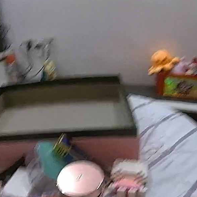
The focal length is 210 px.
Estimate depth: the orange plush located at (x=163, y=60). Measure in cm. Just the number.
126.0
Estimate depth: the pink round tin located at (x=81, y=190). Measure in cm. Just the number.
17.0
Estimate depth: the surface at (x=73, y=104). Measure in cm. Just the number.
45.0
Estimate depth: the pink block toy located at (x=130, y=181). Measure in cm. Just the number.
21.5
Estimate depth: the surface at (x=193, y=34). Measure in cm. Just the number.
132.1
